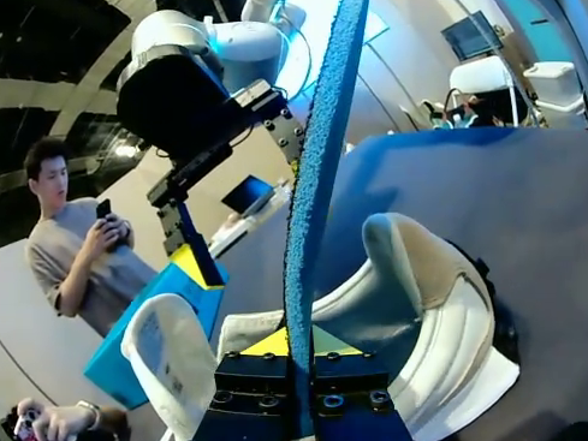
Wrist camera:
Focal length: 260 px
<question>Estimate the distance between the camera and the spot at (135, 208).
Options: 7.4 feet | 20.5 feet | 12.3 feet | 4.4 feet</question>
<answer>7.4 feet</answer>
<question>What's the distance to the spot at (160, 171) from the camera position?
Options: 13.2 feet | 2.7 feet | 4.6 feet | 7.8 feet</question>
<answer>7.8 feet</answer>
<question>Camera distance of the spot at (407, 115)?
Options: 1.6 feet | 6.1 feet | 3.1 feet</question>
<answer>6.1 feet</answer>
<question>Is the spot at (463, 130) or the spot at (152, 152) the nearer one?
Options: the spot at (463, 130) | the spot at (152, 152)</question>
<answer>the spot at (463, 130)</answer>
<question>What's the camera depth reading for the spot at (269, 303)?
Options: 2.3 feet | 1.3 feet | 7.5 feet | 4.2 feet</question>
<answer>1.3 feet</answer>
<question>Find out if the spot at (100, 160) is farther than 39 feet from the camera
Options: Yes | No</question>
<answer>No</answer>
